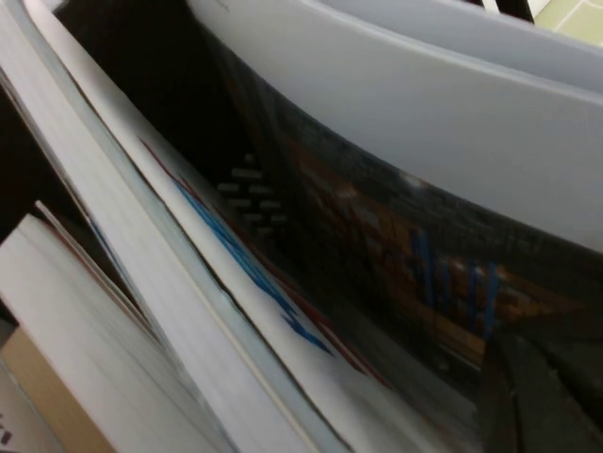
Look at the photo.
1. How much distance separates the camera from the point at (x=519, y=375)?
Approximately 9.6 centimeters.
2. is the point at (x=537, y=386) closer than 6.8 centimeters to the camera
No.
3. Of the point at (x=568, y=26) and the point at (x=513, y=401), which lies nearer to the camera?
The point at (x=513, y=401).
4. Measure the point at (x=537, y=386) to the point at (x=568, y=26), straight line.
Approximately 57.0 centimeters.
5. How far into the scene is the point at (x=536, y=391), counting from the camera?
Approximately 9.1 centimeters.
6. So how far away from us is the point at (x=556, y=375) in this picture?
Approximately 9.6 centimeters.
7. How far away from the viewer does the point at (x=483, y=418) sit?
Approximately 11.3 centimeters.
